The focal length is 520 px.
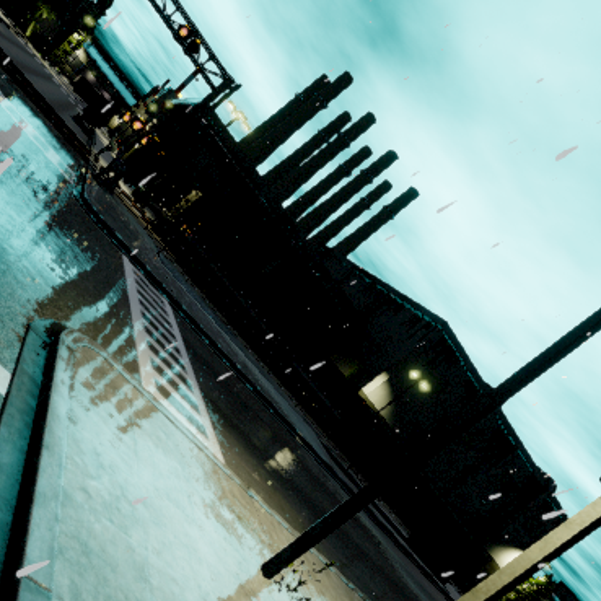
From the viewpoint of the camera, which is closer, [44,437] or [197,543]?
[44,437]

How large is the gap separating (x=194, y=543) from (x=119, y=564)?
6.50ft

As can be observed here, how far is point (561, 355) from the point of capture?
849cm

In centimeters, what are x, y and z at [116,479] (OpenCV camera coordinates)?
(-222, 214, 589)

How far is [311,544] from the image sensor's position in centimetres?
818

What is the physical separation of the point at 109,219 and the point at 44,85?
33656 millimetres

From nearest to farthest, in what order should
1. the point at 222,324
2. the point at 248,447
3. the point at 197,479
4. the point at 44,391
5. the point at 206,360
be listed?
the point at 44,391, the point at 197,479, the point at 248,447, the point at 206,360, the point at 222,324

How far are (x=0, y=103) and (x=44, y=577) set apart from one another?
65.1 ft

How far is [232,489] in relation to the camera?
9737 mm

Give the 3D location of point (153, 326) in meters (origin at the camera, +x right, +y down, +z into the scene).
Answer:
(-4.43, 0.78, 14.91)

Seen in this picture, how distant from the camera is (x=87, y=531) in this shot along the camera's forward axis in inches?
184

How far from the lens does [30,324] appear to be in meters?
7.17

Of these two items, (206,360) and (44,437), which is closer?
(44,437)

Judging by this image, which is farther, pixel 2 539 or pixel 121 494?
pixel 121 494

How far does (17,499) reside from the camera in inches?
172

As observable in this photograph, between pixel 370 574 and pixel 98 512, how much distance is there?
50.1ft

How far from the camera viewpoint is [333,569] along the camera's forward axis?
12.4 meters

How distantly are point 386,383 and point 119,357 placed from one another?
48614mm

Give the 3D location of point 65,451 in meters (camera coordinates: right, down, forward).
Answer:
(-2.57, 1.65, 5.29)

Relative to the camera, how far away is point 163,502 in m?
6.64

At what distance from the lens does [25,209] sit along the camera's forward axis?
447 inches

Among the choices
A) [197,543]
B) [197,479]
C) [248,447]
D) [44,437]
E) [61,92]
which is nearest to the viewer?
[44,437]

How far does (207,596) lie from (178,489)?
1.74 metres
